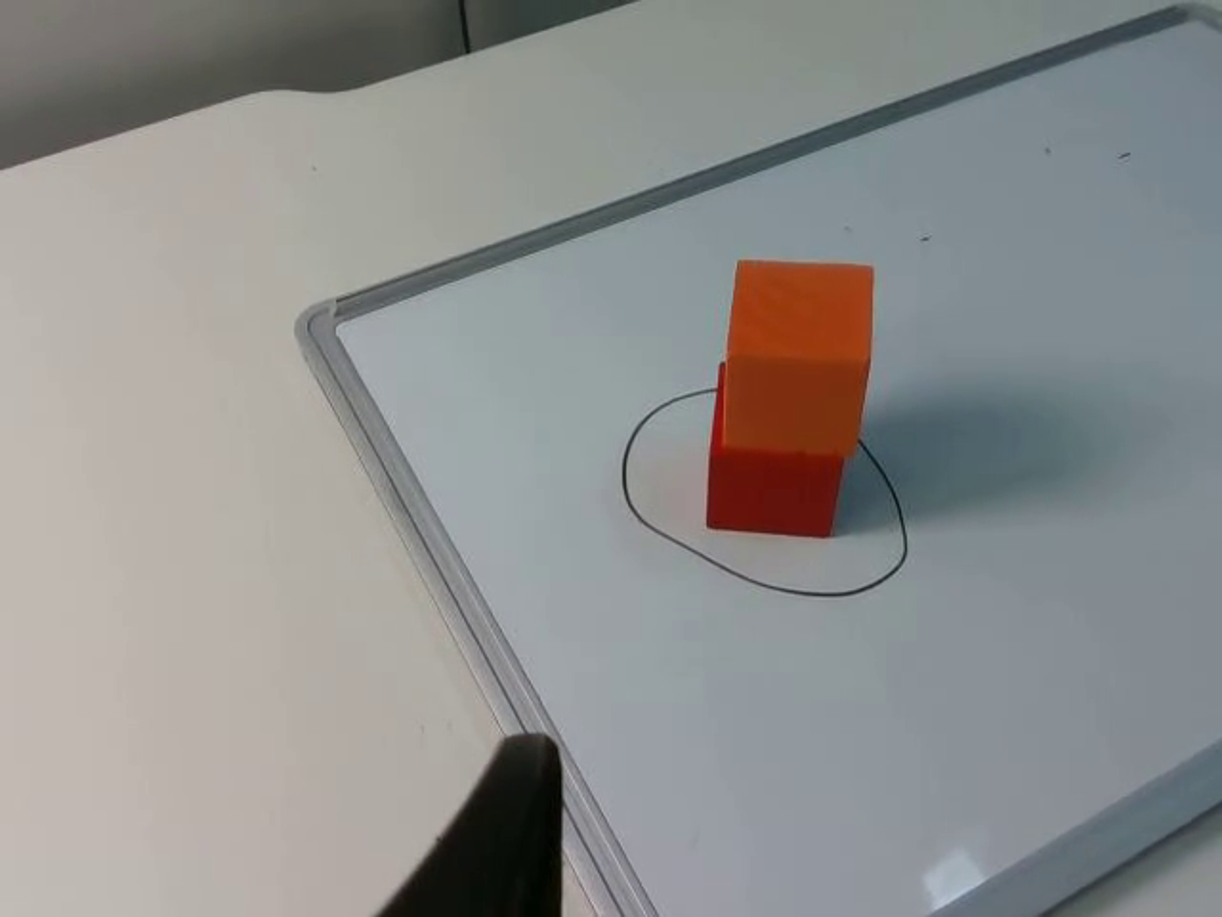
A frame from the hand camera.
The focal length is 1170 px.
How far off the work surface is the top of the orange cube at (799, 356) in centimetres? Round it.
Its top is 11 centimetres up.
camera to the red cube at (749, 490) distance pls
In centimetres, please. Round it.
It's 46 centimetres away.
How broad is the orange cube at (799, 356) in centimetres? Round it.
It measures about 5 centimetres.
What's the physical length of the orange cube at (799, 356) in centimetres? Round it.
7 centimetres.
